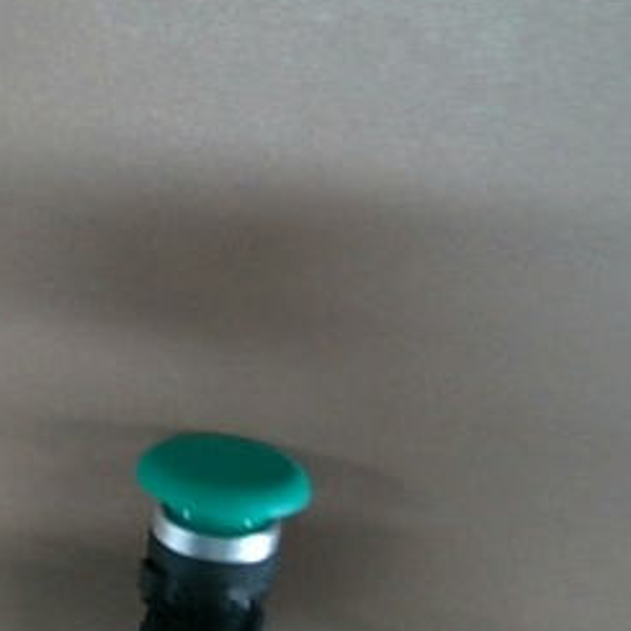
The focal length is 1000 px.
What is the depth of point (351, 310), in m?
0.23
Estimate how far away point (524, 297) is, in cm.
22.2
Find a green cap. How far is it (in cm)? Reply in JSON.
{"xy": [220, 482], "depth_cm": 21.4}
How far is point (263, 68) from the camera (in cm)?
21.6
